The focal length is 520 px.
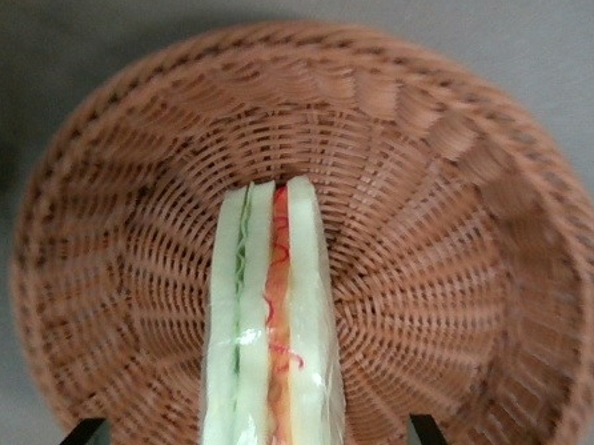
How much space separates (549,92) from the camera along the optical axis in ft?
0.79

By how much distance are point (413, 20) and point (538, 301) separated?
0.487 feet

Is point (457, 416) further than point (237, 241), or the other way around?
point (457, 416)

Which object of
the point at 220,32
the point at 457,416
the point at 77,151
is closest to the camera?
the point at 220,32

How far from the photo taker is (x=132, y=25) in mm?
263

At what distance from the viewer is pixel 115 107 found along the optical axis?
0.22 metres

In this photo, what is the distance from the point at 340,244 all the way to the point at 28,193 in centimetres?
14.9

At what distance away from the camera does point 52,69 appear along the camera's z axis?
277 mm

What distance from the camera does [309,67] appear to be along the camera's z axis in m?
0.22

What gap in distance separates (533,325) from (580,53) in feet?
0.44

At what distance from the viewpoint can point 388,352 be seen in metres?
0.28

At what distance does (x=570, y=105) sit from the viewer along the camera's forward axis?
240mm

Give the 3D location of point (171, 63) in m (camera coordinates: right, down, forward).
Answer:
(-0.050, -0.063, 0.208)

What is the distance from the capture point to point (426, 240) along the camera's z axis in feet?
0.85

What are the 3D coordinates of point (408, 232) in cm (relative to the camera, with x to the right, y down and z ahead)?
(5.6, 0.5, 25.8)

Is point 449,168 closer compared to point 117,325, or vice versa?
point 449,168

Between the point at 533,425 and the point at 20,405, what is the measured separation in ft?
1.05

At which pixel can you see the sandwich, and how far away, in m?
(272,361), 0.195 m
